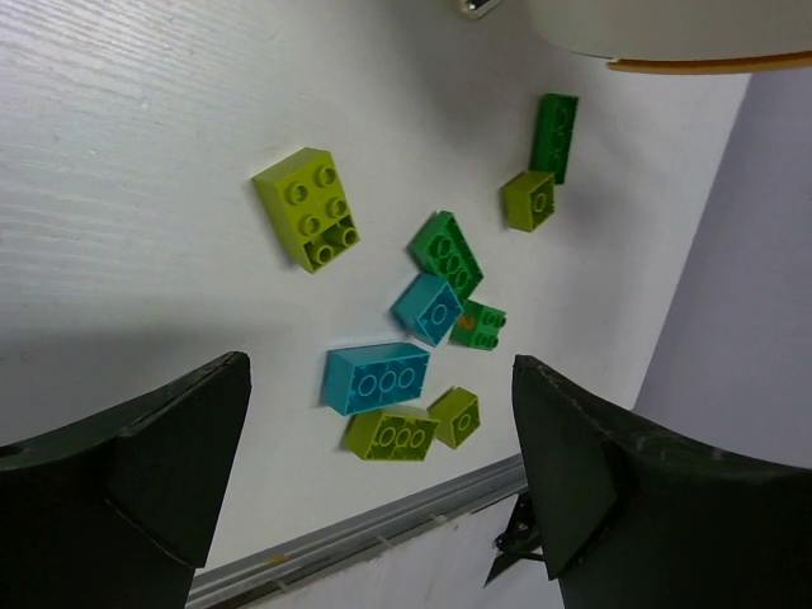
- Compared with the green brick at x=300, y=190, which side edge of the frame is the yellow-green brick at x=454, y=409 farther from, right or left?
- Left
- Would moving the gripper leftward in the image take it from the yellow-green brick at x=454, y=409 toward the green brick at x=300, y=190?
- Yes
- Suppose both were swapped for identical balls at the same spots. Which ball would appear larger, the green brick at x=300, y=190 or the yellow-green brick at x=454, y=409?
- The green brick
- Would the yellow-green brick at x=454, y=409 need a longer hook than the green brick at x=300, y=190 to pull it in to the camera?
- Yes
